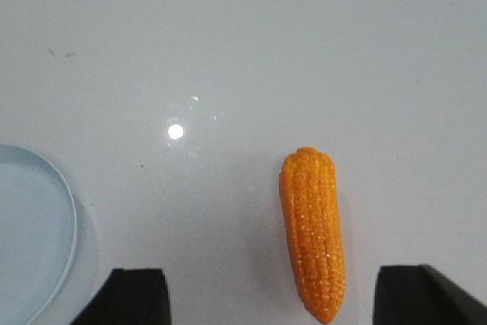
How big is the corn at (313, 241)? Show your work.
True size ≈ 13.6 cm
Edges: (303, 147), (322, 323)
Apparent size = √((322 − 303)² + (323 − 147)²) = 177 px
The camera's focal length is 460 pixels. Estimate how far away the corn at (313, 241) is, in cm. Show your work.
Distance from the camera = focal length × true size / apparent size = 460 × 13.6 / 177 = 35.3 cm
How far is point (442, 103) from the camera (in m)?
0.425
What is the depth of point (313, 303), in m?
0.336
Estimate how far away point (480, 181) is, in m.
0.393
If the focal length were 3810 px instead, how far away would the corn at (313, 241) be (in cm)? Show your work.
Distance from the camera = focal length × true size / apparent size = 3810 × 13.6 / 177 = 292.7 cm
